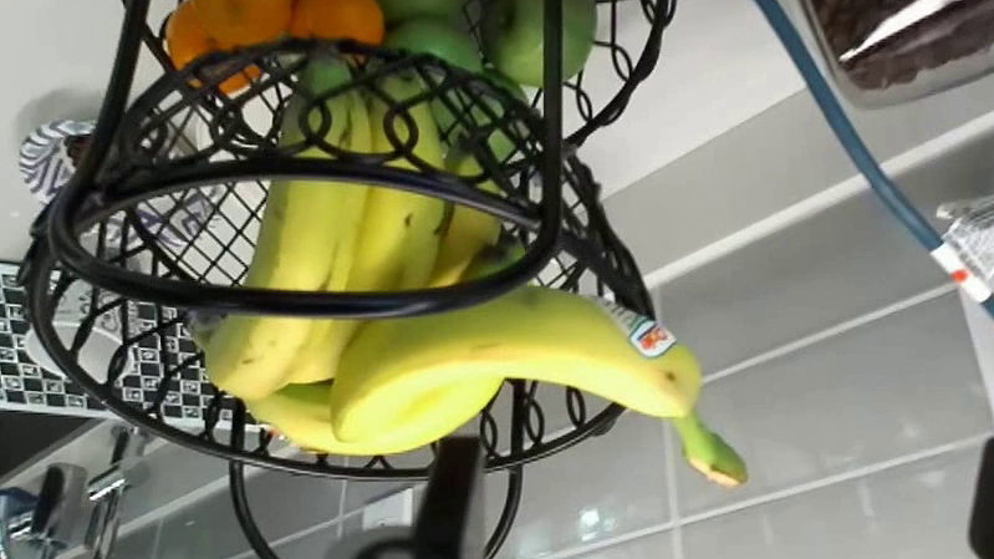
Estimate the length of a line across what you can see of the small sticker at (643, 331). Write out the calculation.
Physical span ≈ 2.6 cm
Edges: (614, 302), (664, 352)
Span in pixels = √((664 − 614)² + (352 − 302)²) = 71 px
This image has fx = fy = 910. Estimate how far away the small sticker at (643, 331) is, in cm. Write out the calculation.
Distance from the camera = focal length × physical span / span in pixels = 910 × 2.6 / 71 = 33.3 cm
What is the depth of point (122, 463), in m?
1.24
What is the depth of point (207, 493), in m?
1.12
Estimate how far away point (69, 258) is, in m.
0.25
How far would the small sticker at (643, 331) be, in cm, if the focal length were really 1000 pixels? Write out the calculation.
Distance from the camera = focal length × physical span / span in pixels = 1000 × 2.6 / 71 = 36.6 cm
